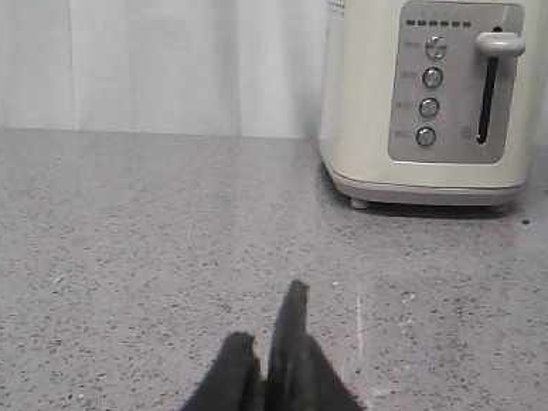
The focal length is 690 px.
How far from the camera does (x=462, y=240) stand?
478 millimetres

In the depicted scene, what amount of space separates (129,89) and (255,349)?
49.7 cm

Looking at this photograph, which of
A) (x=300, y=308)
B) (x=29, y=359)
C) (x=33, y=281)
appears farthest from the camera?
(x=33, y=281)

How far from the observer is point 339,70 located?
1.734ft

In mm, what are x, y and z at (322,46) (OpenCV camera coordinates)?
(52, -170, 750)

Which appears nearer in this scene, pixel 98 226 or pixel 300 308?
pixel 300 308

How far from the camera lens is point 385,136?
499 mm

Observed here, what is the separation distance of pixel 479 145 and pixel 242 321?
0.239m

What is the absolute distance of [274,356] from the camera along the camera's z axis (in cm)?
13.5

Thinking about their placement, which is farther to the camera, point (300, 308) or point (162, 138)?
point (162, 138)

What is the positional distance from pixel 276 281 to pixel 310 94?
40.2 centimetres

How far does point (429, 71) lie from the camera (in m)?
0.482

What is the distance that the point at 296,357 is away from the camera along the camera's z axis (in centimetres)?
10.8

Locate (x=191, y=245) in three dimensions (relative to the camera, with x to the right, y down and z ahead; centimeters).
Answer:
(-5.4, 2.6, 45.3)

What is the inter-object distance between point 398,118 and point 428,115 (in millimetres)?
21

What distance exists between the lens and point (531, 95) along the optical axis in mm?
496

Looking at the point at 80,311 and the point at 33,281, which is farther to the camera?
the point at 33,281

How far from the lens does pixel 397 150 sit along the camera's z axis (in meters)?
0.500

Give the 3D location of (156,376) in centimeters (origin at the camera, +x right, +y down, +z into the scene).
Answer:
(-5.2, 7.5, 30.3)

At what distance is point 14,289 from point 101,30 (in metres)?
0.428

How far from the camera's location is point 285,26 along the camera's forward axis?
742mm

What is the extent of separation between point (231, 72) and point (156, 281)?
1.329 ft

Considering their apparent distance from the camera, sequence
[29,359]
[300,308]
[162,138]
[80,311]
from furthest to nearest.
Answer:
1. [162,138]
2. [80,311]
3. [29,359]
4. [300,308]
